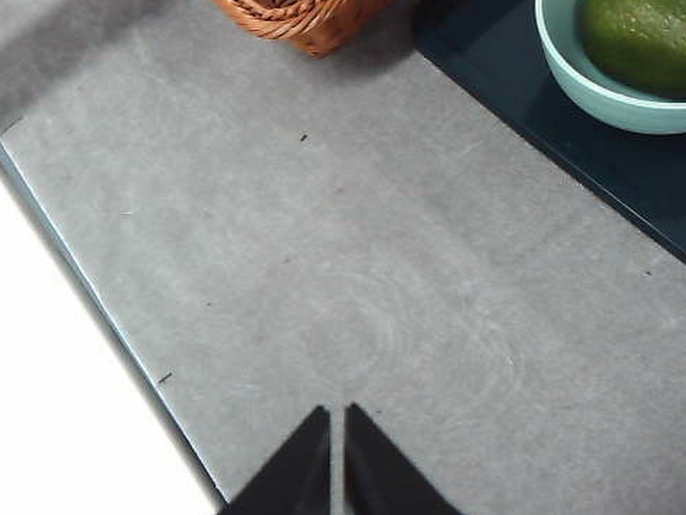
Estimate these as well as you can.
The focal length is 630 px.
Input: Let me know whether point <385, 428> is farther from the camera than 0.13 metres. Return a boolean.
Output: true
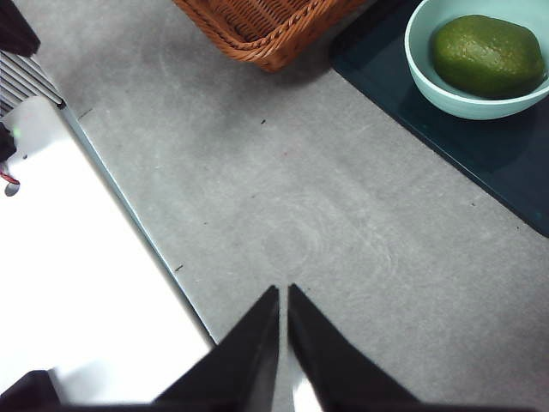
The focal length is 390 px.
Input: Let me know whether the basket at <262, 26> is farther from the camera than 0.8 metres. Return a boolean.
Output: false
